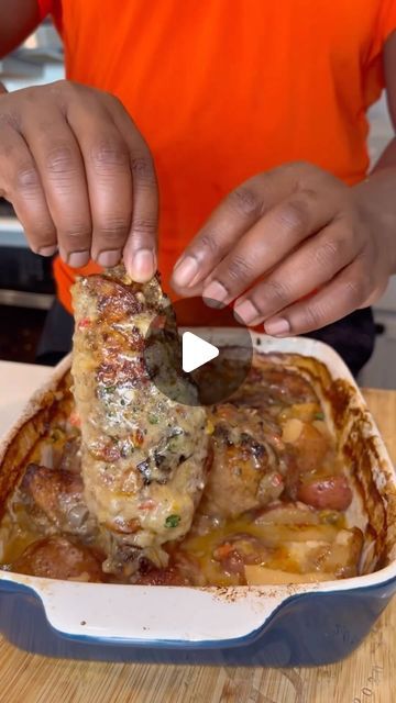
Q: What would the red potato at (x=58, y=560) measure tip to tip? In metres, please. Just the number.
A: 0.043
Q: What would the baked chicken piece at (x=133, y=422) measure tip to tip? In metres, please. Just the number.
A: 0.150
Q: How wide is the baked chicken piece at (x=133, y=422), so I know how far to open the claw? In metres, please. Just the number.
A: 0.063
Q: Judging from the image, how far is the red potato at (x=58, y=560) from the baked chicken piece at (x=133, y=422)? In metres, please. Just the number.
A: 0.080
Q: What is the depth value of the red potato at (x=58, y=560)? In metres, please. Just the number.
A: 0.546
